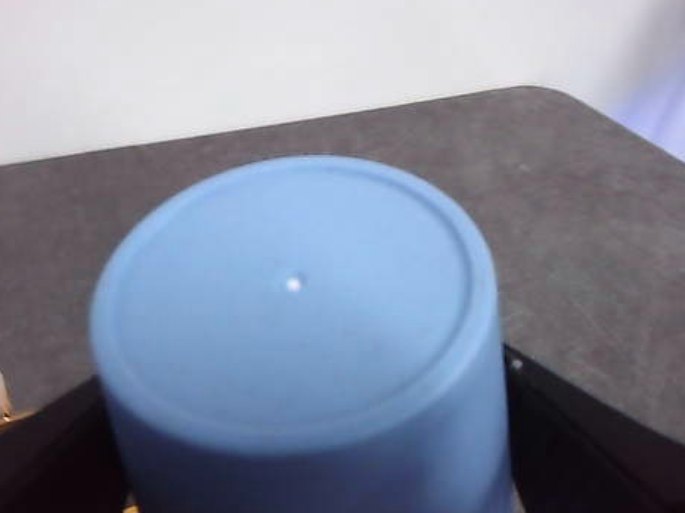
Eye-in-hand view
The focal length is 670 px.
Which of the inverted cup located at (295, 351) and the surface at (393, 123) is the camera farther from? Reply in plain English. The surface at (393, 123) sits farther back.
Which of the surface at (619, 273) and the surface at (623, 152) is the camera farther from? Reply in plain English. The surface at (623, 152) sits farther back.
Which of the surface at (484, 440) and the surface at (532, 22) is the camera farther from? Reply in plain English. The surface at (532, 22) sits farther back.
What's the distance to the surface at (276, 416) from the camera position? Reply in plain English. Close to 8.0 centimeters.
For this image, determine the depth of the surface at (241, 357). Reply in plain English. About 8.6 centimeters from the camera.
